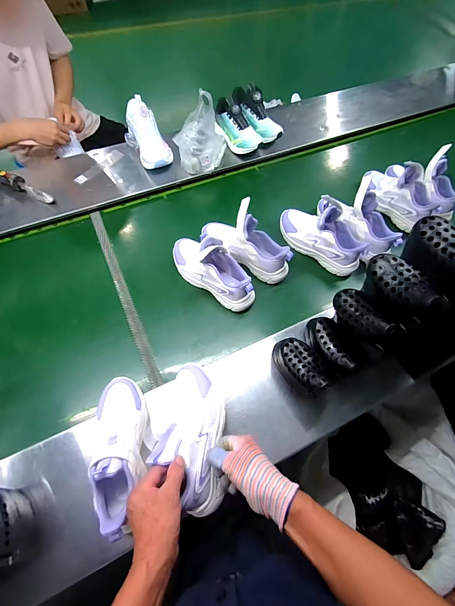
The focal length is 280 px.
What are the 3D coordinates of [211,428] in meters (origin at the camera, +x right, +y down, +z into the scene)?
(-0.029, 0.223, 0.502)

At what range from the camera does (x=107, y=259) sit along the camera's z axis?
0.768m

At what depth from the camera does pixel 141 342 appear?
672 mm

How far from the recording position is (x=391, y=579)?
0.290 m

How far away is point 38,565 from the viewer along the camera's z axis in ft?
1.595

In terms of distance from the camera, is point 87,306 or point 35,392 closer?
point 35,392

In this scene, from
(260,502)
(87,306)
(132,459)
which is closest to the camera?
(260,502)

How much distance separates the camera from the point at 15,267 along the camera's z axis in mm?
757

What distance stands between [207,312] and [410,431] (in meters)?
0.767

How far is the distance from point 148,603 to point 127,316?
20.32 inches

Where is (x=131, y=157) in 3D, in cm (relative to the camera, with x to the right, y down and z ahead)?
(-32.3, -49.0, 94.9)

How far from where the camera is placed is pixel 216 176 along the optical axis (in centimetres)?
94.3

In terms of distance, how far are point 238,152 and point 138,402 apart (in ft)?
2.641

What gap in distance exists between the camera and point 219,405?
1.727 ft

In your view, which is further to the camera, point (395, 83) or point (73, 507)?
point (395, 83)

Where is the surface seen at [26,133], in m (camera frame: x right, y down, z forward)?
(-0.611, -0.517, 0.861)

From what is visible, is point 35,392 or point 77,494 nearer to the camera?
point 77,494

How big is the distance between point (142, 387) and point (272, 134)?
846 millimetres

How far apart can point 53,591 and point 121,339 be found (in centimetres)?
43.7

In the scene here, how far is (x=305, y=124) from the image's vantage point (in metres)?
1.065

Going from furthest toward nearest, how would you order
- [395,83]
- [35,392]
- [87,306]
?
[395,83], [87,306], [35,392]

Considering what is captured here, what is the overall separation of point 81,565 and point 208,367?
0.382m

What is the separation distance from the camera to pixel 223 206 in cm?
89.9
